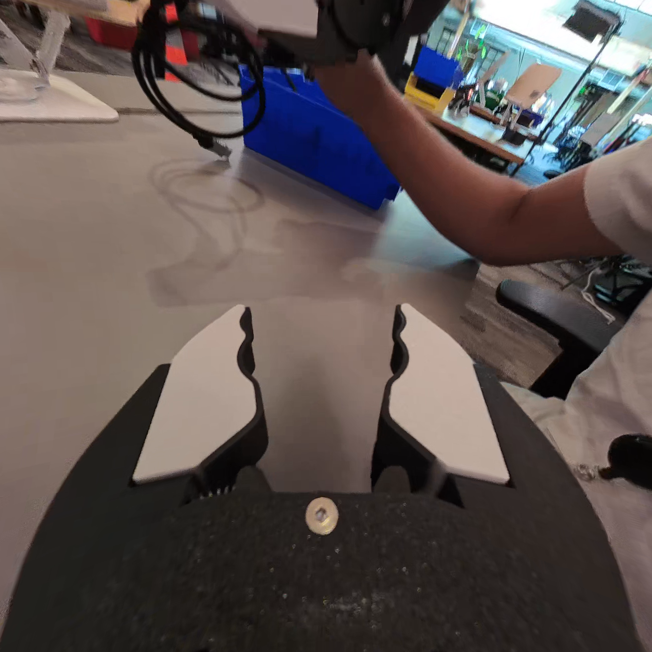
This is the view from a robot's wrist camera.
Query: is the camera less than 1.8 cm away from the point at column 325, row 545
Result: No.
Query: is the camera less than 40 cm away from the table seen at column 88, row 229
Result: Yes.
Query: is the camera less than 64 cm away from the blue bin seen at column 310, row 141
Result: Yes.
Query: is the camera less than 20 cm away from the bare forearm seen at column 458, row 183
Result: No.
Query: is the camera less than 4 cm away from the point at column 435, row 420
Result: No.
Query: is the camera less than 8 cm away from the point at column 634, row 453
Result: No.
